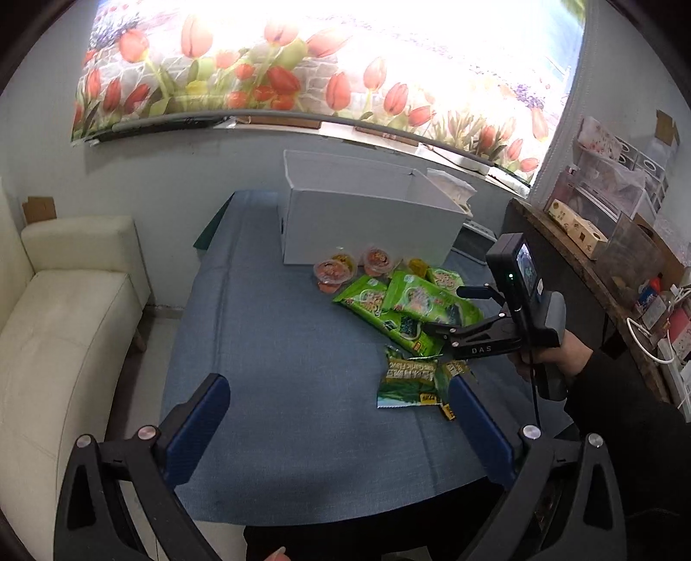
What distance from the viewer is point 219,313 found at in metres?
0.295

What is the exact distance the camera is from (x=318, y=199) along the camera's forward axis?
12.66 inches

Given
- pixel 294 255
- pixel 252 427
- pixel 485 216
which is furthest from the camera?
pixel 485 216

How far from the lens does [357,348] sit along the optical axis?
305 millimetres

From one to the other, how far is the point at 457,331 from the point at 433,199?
304 mm

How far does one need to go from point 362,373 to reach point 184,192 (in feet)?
2.231

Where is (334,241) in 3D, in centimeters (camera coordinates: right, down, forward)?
(-0.9, -8.1, 37.4)

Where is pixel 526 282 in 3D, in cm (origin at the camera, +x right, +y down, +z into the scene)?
(17.8, -1.5, 21.0)

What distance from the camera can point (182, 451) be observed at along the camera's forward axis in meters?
0.064

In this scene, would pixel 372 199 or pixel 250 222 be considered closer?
pixel 372 199

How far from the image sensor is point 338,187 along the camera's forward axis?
1.698 feet

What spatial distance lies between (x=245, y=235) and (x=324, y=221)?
15.4cm

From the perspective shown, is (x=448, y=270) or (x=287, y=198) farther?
(x=448, y=270)

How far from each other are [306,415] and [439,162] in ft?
2.430

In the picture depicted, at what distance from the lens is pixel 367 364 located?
291 mm

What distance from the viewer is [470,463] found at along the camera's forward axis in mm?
221

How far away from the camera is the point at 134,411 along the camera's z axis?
2.082ft

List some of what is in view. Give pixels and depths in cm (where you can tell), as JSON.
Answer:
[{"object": "cream sofa", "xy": [65, 323]}, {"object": "small packets", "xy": [410, 379], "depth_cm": 26.1}, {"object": "tulip-print blind", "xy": [302, 65]}, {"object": "wooden shelf", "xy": [574, 253]}]
